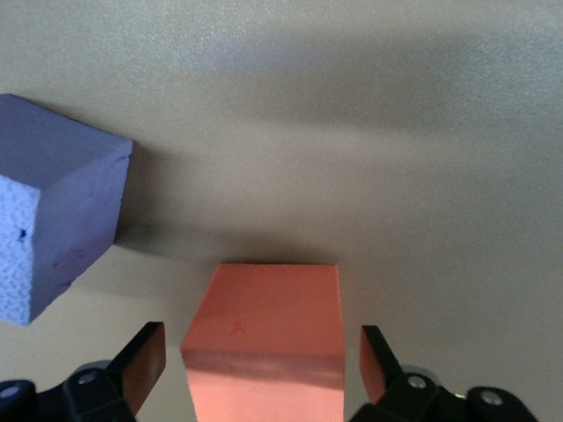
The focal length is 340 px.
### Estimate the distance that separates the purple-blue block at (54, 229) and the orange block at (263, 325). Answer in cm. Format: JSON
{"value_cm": 8.3}

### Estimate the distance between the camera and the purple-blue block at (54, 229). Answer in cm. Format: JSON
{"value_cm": 11.4}

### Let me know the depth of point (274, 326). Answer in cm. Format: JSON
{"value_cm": 13.6}

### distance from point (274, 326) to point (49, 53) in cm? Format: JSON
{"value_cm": 14.5}

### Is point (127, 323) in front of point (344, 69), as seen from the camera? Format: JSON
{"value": false}

